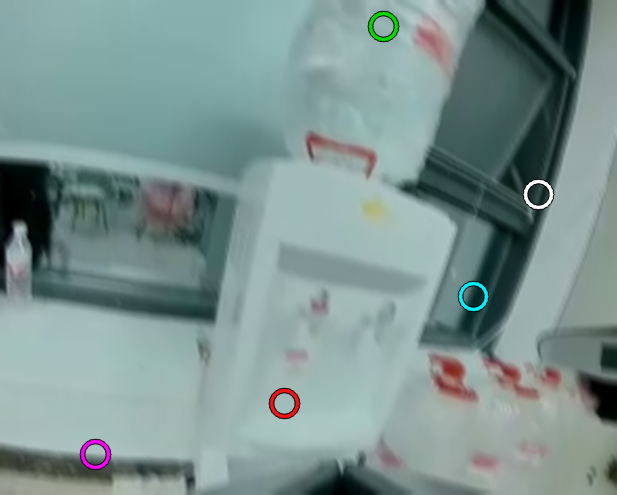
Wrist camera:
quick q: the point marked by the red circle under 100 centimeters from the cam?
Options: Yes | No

Yes

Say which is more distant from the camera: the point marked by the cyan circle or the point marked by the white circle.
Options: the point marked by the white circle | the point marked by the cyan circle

the point marked by the cyan circle

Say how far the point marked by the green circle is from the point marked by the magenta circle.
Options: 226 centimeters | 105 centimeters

105 centimeters

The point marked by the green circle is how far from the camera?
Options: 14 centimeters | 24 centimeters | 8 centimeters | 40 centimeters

40 centimeters

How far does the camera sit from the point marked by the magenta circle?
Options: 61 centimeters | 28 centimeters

61 centimeters

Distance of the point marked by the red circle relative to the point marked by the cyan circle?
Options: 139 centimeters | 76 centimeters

139 centimeters

